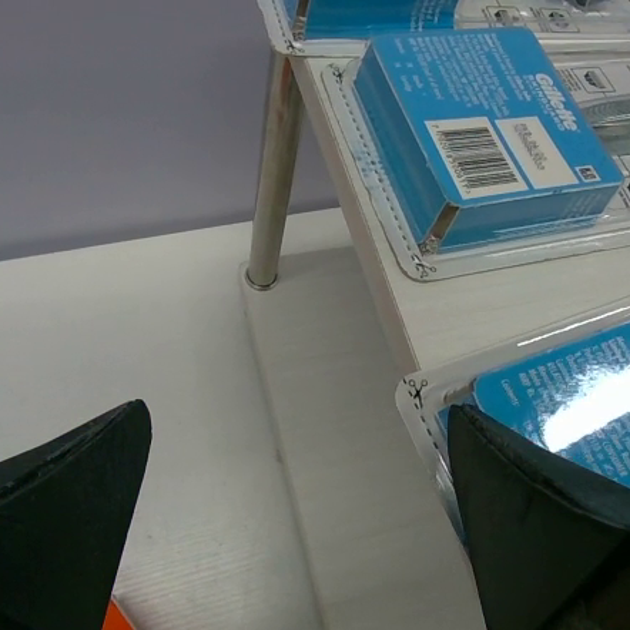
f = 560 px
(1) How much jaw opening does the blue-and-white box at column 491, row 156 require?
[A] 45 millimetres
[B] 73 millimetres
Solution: B
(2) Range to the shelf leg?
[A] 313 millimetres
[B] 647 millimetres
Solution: A
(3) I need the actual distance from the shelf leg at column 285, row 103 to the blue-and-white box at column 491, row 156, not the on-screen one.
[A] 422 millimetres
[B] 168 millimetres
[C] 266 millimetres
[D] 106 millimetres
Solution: B
